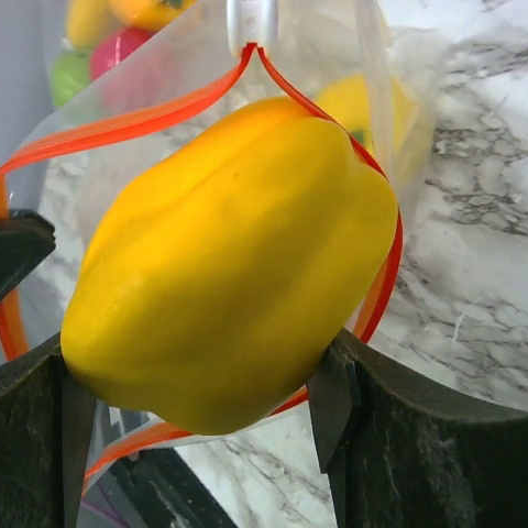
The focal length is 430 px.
Please report the left/right offset of the yellow toy fruit near (x=233, y=264) from the gripper. Answer: 0.9 centimeters right.
So how far away from us is the yellow toy fruit near (x=233, y=264) in this picture? Answer: About 9.6 centimeters.
